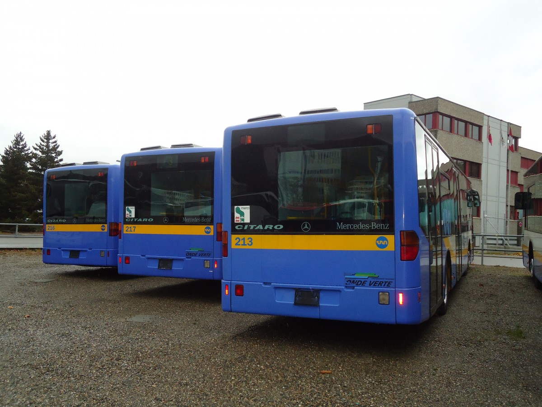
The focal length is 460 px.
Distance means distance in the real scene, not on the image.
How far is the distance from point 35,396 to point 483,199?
41.9m

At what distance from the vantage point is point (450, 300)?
368 inches

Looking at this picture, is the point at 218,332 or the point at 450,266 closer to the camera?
the point at 218,332

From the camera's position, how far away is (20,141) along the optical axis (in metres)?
69.3

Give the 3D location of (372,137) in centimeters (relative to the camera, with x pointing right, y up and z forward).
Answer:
(118, 77, 537)

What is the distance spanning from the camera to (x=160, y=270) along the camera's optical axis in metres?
9.20

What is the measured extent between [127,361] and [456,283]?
8.33 m

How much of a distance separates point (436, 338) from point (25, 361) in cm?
513

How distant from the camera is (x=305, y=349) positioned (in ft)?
18.7

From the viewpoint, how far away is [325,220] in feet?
18.2

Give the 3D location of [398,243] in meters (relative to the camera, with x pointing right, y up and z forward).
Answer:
(1.42, -0.44, 5.14)

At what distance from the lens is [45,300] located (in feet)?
29.1

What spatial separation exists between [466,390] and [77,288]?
8.99 m

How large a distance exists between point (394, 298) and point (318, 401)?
5.43ft

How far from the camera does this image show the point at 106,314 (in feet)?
25.4

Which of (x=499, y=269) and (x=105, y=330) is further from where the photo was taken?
(x=499, y=269)

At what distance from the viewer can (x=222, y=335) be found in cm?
630

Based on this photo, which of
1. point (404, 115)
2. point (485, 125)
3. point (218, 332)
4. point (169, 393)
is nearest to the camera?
point (169, 393)

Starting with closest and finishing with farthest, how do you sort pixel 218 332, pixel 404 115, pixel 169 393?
1. pixel 169 393
2. pixel 404 115
3. pixel 218 332

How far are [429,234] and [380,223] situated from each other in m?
0.98

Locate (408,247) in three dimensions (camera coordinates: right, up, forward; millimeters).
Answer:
(1537, -486, 5121)

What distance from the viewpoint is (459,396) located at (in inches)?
163

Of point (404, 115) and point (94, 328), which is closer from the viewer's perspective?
point (404, 115)
